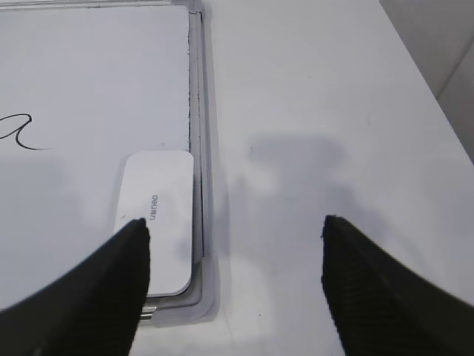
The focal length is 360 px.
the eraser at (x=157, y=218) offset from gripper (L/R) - 5.9 cm to the left
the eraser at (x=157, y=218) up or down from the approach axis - down
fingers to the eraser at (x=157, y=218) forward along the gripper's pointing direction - 14.7 cm
